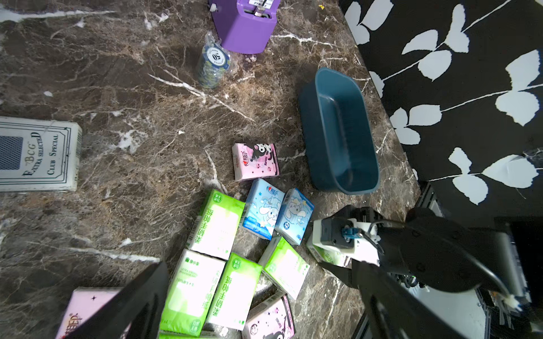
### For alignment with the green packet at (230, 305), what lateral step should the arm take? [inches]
About 1.7 inches to the left.

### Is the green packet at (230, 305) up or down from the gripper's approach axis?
It's down in the gripper's frame.

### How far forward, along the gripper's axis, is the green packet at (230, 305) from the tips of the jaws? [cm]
The green packet at (230, 305): 7.3 centimetres.

